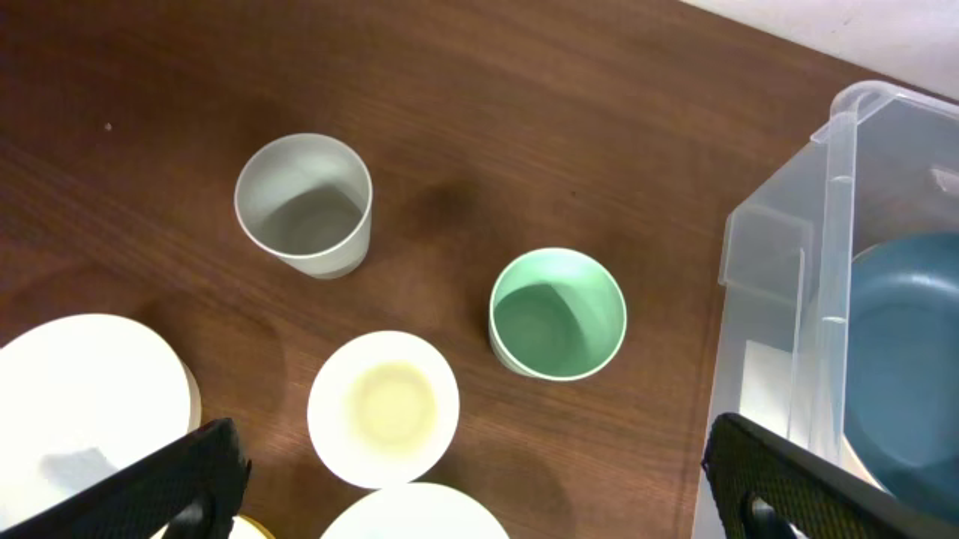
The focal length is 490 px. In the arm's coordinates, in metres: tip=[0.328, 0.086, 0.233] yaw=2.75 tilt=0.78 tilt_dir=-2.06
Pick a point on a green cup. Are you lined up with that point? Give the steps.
Green cup: pixel (558, 304)
Going straight down, the gripper lands at: (444, 436)
Offset right in the picture ≈ 0.080 m
Offset up in the picture ≈ 0.089 m
Picture right, in the arm's axes = (cos(yaw), sin(yaw)) = (cos(2.75), sin(2.75)) = (-0.924, 0.382)
Picture up, in the arm's axes = (-sin(yaw), cos(yaw)) = (-0.382, -0.924)
Move = offset right * picture right + offset up * picture up = 0.080 * (-0.924, 0.382) + 0.089 * (-0.382, -0.924) = (-0.108, -0.052) m
Goal = tip + move = (0.328, 0.086) + (-0.108, -0.052) = (0.220, 0.034) m
Length of the move = sqrt((-0.108)^2 + (-0.052)^2) = 0.120 m
Lined up (within 0.02 m)? 0.120 >= 0.02, so no
